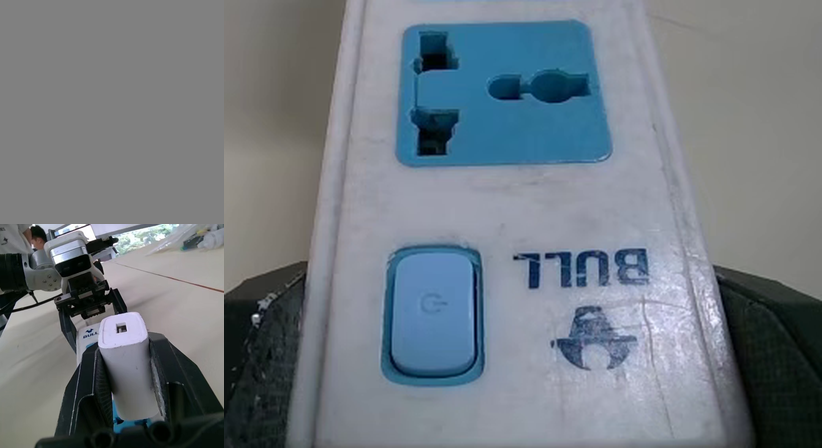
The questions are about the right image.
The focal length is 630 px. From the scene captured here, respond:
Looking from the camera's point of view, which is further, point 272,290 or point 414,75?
point 414,75

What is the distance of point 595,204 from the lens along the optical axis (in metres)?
0.09

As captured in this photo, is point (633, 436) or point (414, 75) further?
point (414, 75)

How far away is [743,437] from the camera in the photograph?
76mm

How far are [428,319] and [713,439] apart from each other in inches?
1.45

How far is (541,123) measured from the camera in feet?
0.32

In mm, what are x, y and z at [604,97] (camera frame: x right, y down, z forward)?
(13, -20, 102)

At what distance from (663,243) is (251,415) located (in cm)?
5.7

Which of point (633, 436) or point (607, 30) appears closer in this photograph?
point (633, 436)

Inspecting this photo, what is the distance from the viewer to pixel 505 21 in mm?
112

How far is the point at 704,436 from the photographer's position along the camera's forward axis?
2.95 inches

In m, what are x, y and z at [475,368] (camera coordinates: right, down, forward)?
(-0.006, 0.018, 0.076)

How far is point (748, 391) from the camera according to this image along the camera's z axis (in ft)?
0.27

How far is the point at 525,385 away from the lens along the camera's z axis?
0.247 ft

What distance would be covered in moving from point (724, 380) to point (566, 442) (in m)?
0.02

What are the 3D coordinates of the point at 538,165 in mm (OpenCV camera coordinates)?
(2, -9, 94)

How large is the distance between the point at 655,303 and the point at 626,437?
0.02 meters

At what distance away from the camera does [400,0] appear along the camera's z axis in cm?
11.2

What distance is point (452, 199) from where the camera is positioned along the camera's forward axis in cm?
9.0

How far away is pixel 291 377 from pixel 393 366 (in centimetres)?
1.3

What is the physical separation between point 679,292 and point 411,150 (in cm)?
4.4
